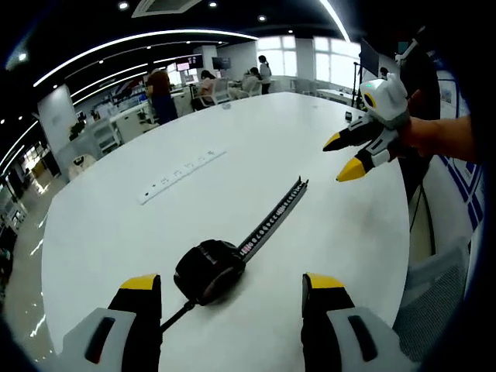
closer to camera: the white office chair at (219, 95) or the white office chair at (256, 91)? the white office chair at (219, 95)
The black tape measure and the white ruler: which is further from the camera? the white ruler
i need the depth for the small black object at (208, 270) approx. 155 millimetres
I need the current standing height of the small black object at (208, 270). approx. 83 millimetres
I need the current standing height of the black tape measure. approx. 83 millimetres
